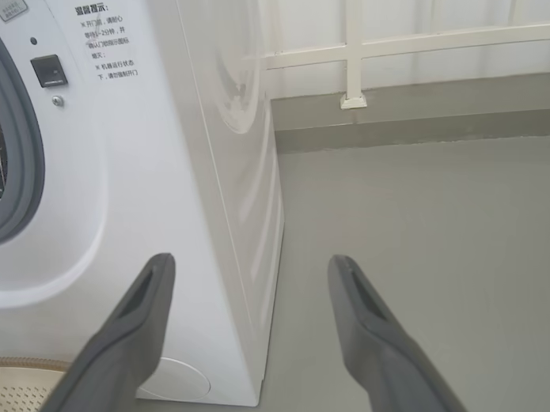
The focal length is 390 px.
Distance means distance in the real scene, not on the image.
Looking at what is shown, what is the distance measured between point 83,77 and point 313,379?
1.537ft

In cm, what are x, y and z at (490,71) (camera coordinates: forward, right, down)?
(112.9, 60.3, -37.8)

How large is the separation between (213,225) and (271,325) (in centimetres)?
33.6

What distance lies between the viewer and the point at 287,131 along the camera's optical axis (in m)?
1.037

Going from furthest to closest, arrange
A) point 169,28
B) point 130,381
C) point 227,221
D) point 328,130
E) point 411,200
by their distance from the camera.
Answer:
point 328,130, point 411,200, point 227,221, point 169,28, point 130,381

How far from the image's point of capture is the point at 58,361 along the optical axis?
0.440 meters

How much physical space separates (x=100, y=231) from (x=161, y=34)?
0.181 metres

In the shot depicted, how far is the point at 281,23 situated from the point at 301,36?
6.6 cm

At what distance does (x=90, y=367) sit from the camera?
6.6 cm

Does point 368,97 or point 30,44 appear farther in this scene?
point 368,97

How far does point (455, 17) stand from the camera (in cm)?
99.5

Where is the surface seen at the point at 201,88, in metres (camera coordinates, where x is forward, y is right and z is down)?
(0.306, -0.060, -0.094)

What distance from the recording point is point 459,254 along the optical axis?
2.286 ft

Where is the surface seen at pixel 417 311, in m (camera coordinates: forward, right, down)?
(0.606, 0.214, 0.162)

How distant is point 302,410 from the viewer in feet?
1.640

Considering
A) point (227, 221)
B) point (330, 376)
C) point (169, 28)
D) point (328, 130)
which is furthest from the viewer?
point (328, 130)

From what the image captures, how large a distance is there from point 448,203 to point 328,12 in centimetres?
57.0

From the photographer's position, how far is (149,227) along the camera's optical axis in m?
0.322

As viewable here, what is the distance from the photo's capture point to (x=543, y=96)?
1000 mm

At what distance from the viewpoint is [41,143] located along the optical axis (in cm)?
30.4

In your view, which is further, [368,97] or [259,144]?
[368,97]

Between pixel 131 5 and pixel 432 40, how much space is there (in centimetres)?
96.2

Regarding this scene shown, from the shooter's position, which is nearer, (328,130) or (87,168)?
(87,168)
